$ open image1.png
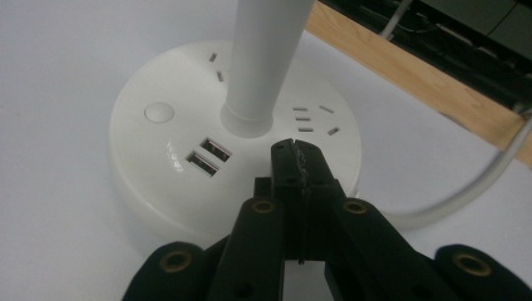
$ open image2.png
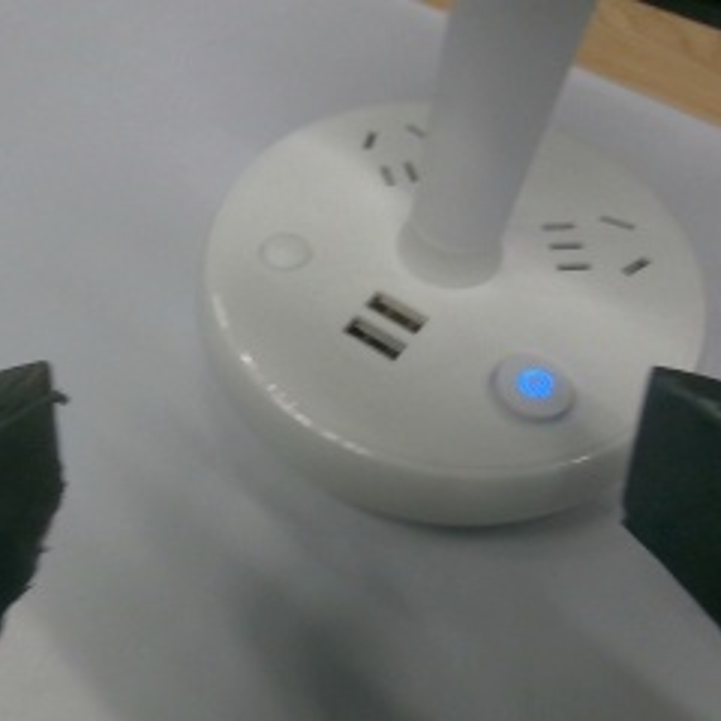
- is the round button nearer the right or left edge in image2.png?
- right
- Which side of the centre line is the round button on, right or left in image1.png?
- left
